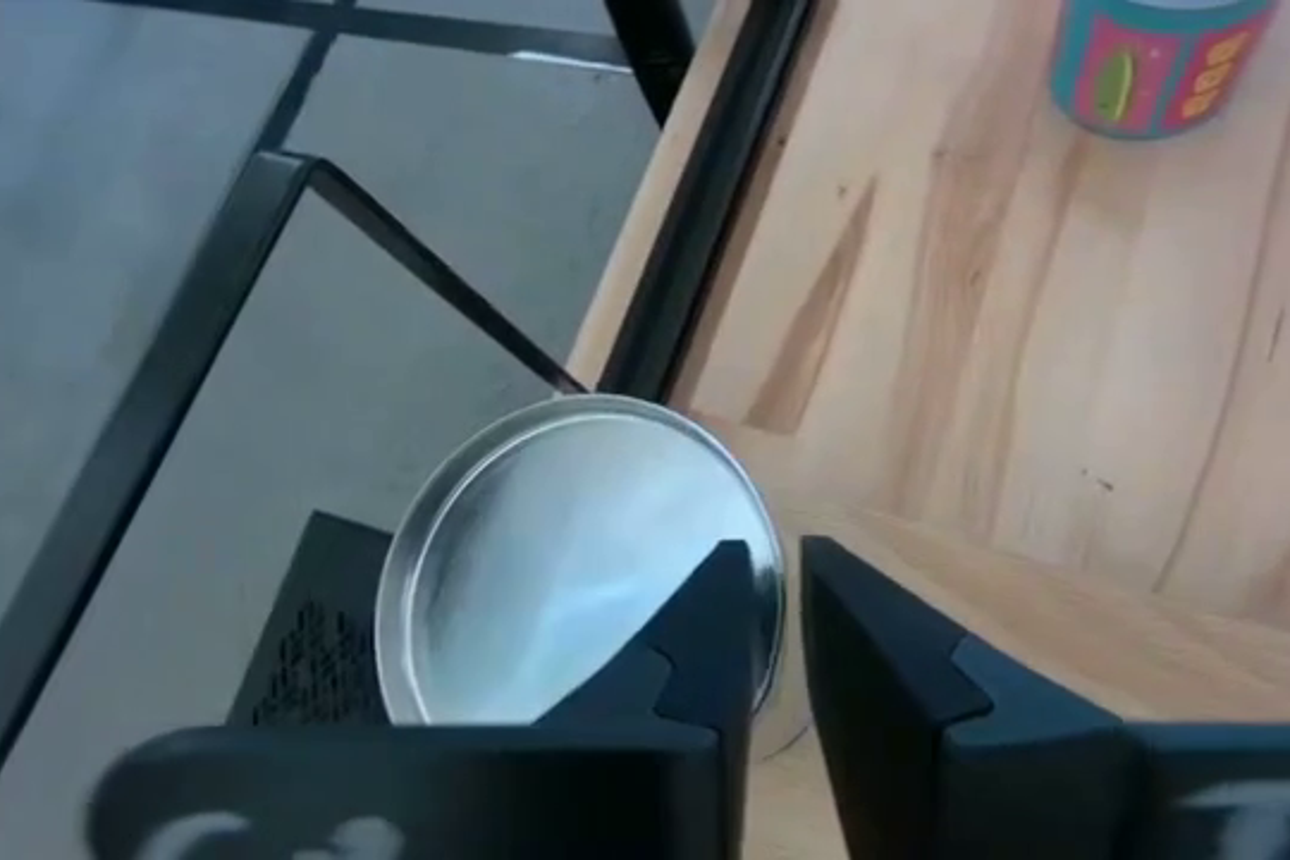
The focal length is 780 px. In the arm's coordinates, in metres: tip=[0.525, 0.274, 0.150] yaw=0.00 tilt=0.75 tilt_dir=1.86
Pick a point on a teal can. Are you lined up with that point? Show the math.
Teal can: at (1152, 56)
Going straight down, the gripper lands at: (852, 659)
Offset right in the picture ≈ 0.104 m
Offset up in the picture ≈ 0.167 m
Picture right, in the arm's axes = (cos(yaw), sin(yaw)) = (cos(0.00), sin(0.00)) = (1.000, 0.000)
Picture up, in the arm's axes = (-sin(yaw), cos(yaw)) = (0.000, 1.000)
Move = offset right · picture right + offset up · picture up = 0.104 · (1.000, 0.000) + 0.167 · (0.000, 1.000) = (0.104, 0.167) m
Target = tip + move = (0.525, 0.274) + (0.104, 0.167) = (0.629, 0.441) m
Distance to move = √(0.104² + 0.167²) = 0.197 m
Lined up (within 0.02 m)? 0.197 ≥ 0.02, so no
